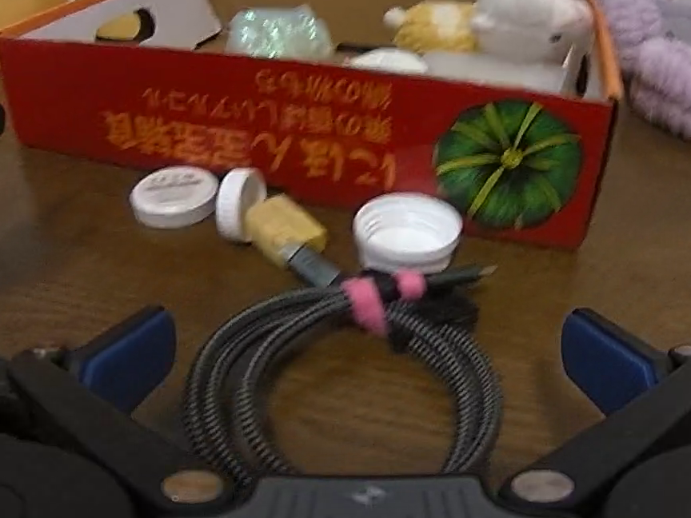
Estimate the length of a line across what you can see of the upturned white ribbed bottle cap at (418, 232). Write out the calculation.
Real size ≈ 4.2 cm
Opposite edges: (352, 231), (460, 234)
Size in the image = √((460 - 352)² + (234 - 231)²) = 108 px
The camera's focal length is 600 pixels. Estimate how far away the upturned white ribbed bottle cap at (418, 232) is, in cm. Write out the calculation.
Distance from the camera = focal length × real size / size in the image = 600 × 4.2 / 108 = 23.3 cm
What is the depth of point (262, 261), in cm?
23.7
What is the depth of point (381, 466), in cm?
15.5
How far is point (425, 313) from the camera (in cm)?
19.1
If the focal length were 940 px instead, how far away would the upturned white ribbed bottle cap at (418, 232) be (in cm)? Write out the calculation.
Distance from the camera = focal length × real size / size in the image = 940 × 4.2 / 108 = 36.6 cm
